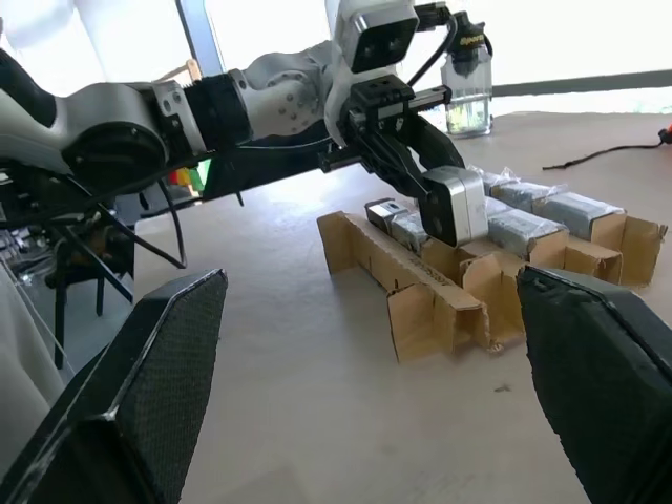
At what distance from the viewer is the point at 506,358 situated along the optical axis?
0.727ft

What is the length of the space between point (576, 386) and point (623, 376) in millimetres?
13

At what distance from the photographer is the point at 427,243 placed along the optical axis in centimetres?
27.2

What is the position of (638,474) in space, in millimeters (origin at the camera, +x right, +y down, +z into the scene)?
(45, 33, 60)

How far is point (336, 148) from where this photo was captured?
314 mm

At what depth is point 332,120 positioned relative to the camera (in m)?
0.312

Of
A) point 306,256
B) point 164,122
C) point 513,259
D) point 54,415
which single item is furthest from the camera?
point 306,256

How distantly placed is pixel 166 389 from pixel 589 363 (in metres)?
0.071

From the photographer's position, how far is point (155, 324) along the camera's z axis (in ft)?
0.226

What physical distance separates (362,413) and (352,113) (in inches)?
7.52

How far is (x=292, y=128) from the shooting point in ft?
1.182

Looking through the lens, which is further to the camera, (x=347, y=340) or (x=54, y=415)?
(x=347, y=340)

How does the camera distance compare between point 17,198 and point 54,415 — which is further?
point 17,198

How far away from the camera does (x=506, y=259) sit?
9.81 inches

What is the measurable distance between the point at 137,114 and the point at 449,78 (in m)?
0.551

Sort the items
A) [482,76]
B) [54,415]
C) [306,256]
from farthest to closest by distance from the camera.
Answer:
[482,76] → [306,256] → [54,415]

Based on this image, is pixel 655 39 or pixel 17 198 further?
pixel 655 39

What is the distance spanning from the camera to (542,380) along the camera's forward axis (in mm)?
87

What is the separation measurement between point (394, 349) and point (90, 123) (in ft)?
0.824

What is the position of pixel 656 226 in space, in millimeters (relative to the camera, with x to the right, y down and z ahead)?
(190, -14, 241)

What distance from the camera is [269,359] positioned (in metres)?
0.263

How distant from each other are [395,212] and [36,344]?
75.7 centimetres

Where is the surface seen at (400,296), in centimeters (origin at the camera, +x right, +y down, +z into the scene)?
(3.6, 2.4, 21.9)
